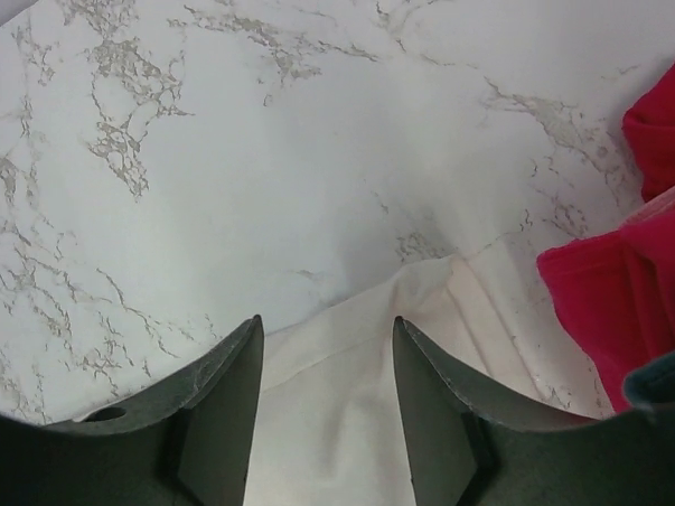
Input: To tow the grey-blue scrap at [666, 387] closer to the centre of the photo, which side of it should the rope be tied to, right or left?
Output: left
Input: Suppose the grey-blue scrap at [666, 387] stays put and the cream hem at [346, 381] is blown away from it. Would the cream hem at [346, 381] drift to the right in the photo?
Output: no
